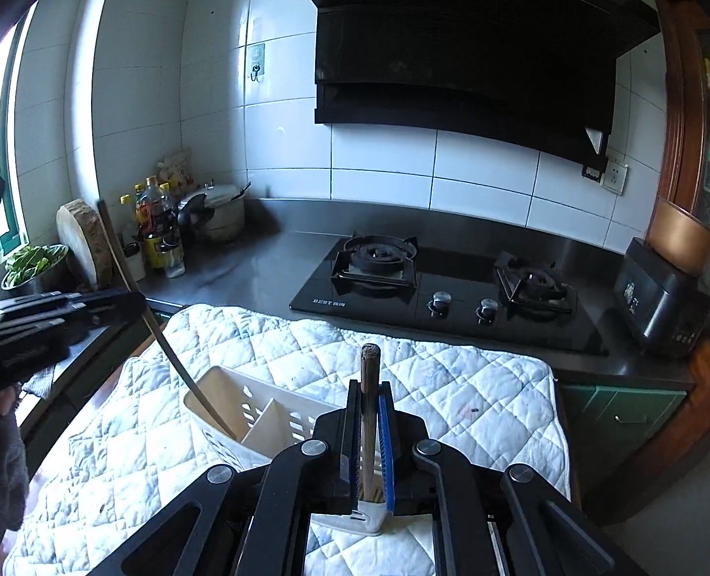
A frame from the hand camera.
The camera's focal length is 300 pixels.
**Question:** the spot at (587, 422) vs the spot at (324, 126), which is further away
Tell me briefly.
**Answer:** The spot at (324, 126) lies farther out.

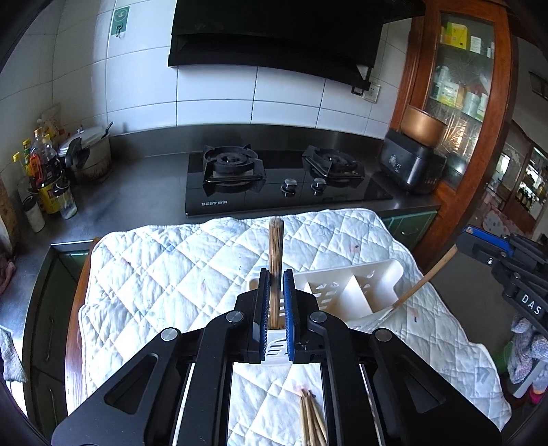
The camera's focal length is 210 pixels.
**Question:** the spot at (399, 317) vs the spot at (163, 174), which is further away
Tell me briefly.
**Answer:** The spot at (163, 174) lies farther out.

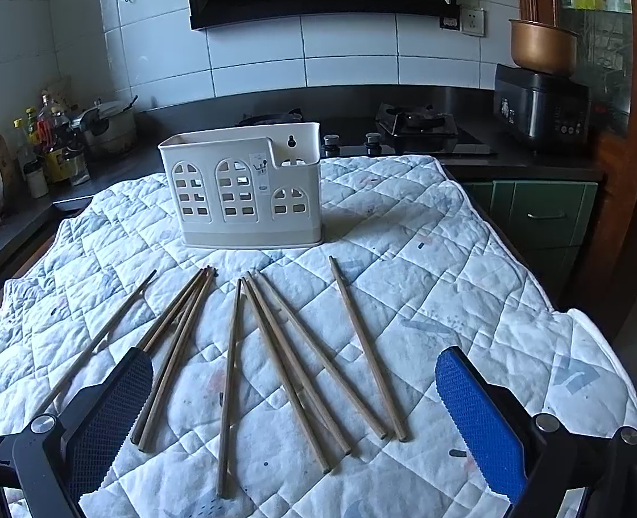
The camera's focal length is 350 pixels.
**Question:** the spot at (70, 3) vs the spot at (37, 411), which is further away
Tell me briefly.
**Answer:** The spot at (70, 3) lies farther out.

